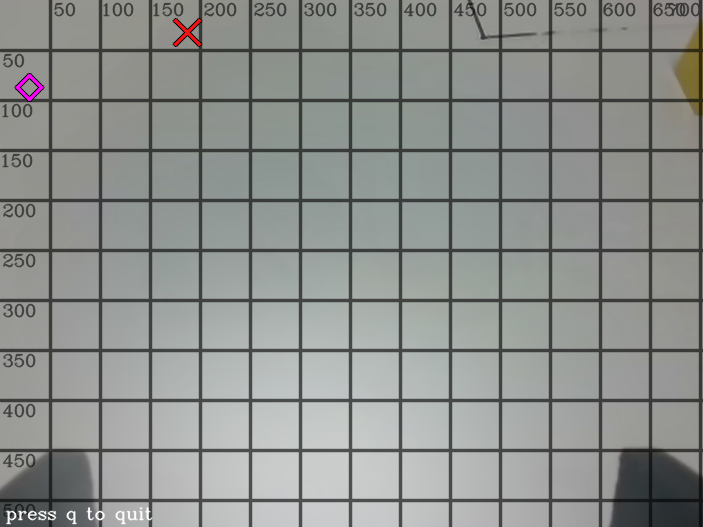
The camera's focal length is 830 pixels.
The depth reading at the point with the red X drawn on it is 50 centimetres.
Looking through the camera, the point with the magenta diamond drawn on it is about 47 centimetres away.
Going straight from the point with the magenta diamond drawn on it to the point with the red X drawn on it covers 10 centimetres.
